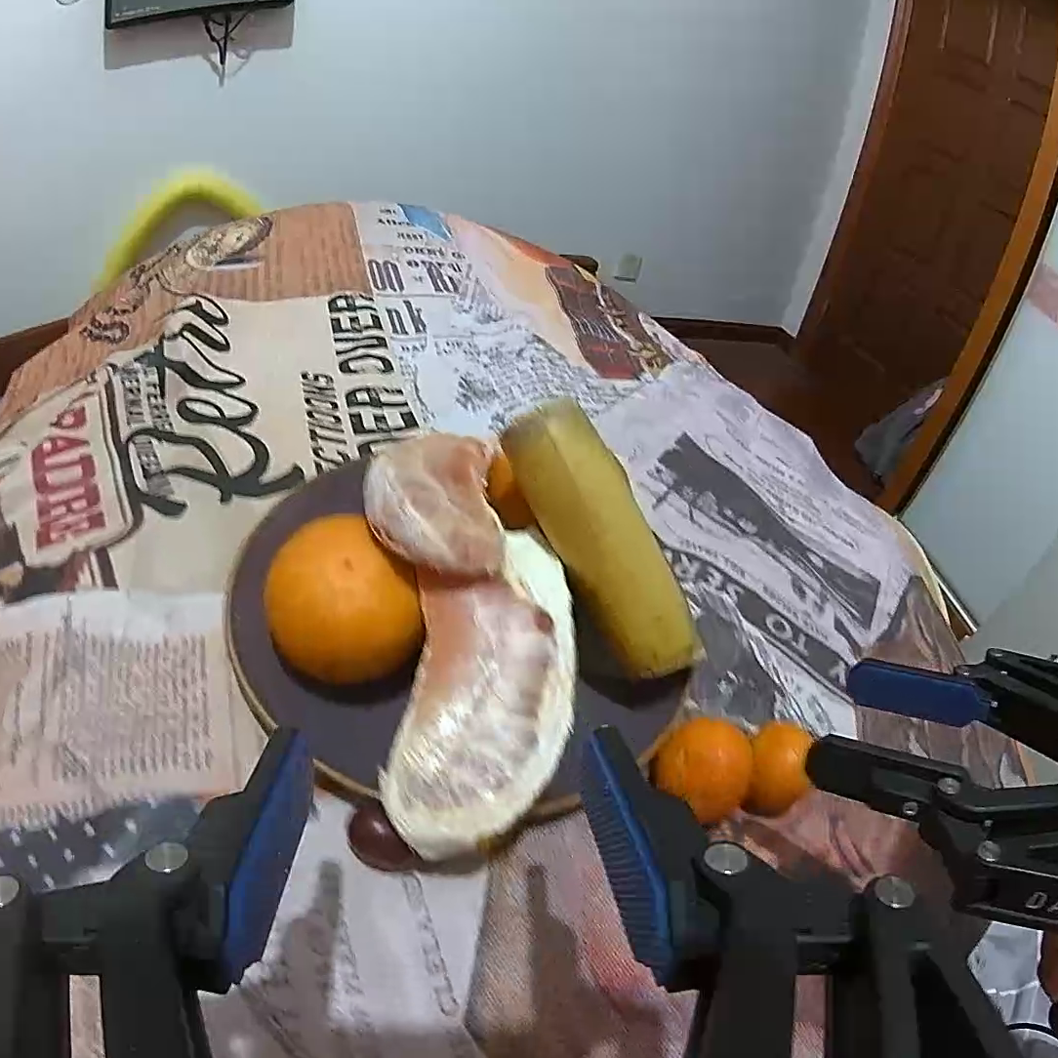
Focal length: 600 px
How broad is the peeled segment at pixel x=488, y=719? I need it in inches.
approximately 2.0 inches

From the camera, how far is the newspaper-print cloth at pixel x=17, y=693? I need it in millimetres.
approximately 191 millimetres

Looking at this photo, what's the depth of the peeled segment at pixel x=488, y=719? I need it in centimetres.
approximately 17.8 centimetres

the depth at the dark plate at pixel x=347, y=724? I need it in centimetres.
approximately 20.8 centimetres

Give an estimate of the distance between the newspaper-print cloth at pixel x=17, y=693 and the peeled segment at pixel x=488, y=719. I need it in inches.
approximately 7.2 inches

